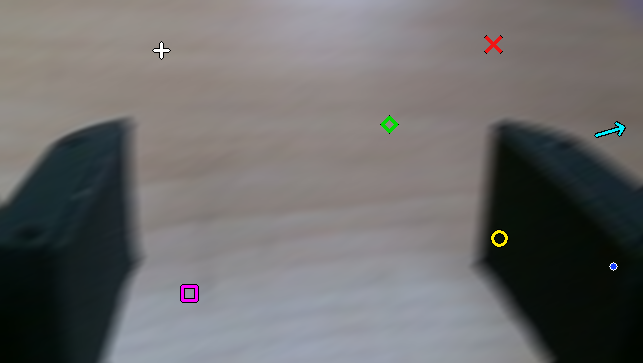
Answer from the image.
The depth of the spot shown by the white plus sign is 19.6 cm.
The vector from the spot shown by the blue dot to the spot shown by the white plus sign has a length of 15.0 cm.
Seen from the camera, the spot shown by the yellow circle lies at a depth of 10.9 cm.
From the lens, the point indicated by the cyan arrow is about 21.0 cm away.
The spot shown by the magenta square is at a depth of 15.9 cm.
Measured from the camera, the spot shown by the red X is 21.9 cm away.
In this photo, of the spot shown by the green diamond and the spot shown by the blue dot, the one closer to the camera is the spot shown by the blue dot.
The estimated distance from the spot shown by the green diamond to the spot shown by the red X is 5.1 cm.
